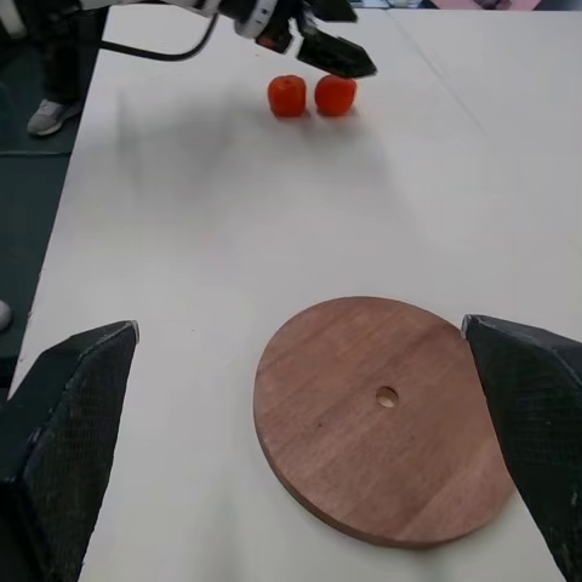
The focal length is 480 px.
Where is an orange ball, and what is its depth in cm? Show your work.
Location: (336, 91)
Endpoints: (314, 95), (354, 95)
Size in the image = 354 − 314 = 40 px
Actual size ≈ 3.7 cm
Distance = focal length × actual size ÷ size in the image = 480 × 3.7 ÷ 40 = 44.4 cm
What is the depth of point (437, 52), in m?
0.56
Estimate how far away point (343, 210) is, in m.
0.36
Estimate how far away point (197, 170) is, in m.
0.39
